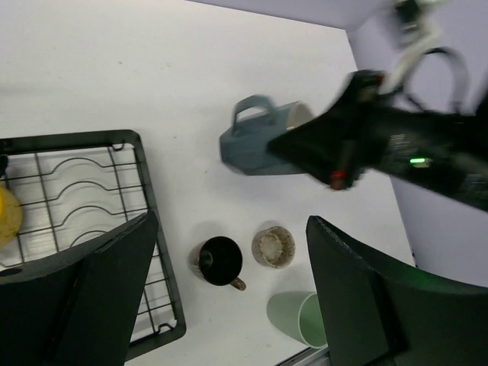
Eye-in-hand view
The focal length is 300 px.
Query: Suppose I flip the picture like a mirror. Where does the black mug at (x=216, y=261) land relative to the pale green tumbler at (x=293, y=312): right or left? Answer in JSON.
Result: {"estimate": "right"}
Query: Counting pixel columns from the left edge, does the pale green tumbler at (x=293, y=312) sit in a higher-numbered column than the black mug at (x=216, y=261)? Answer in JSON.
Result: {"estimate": "yes"}
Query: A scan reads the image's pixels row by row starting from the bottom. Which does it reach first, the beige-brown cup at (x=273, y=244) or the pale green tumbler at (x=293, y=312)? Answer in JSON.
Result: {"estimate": "the pale green tumbler"}
